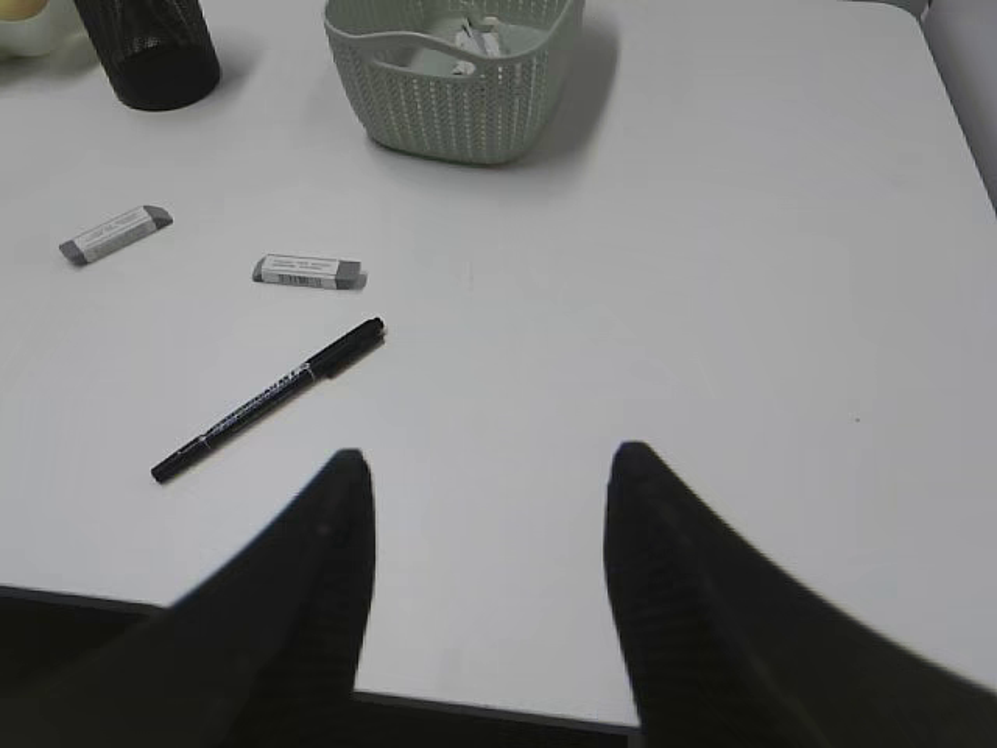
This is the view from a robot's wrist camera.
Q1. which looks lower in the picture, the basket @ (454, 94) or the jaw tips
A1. The jaw tips

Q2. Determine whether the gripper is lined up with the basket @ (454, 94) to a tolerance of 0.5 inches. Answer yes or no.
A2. No

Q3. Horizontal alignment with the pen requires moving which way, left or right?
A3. left

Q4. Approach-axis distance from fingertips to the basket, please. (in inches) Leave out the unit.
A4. 15.0

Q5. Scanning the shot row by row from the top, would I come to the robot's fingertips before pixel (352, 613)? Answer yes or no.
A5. Yes

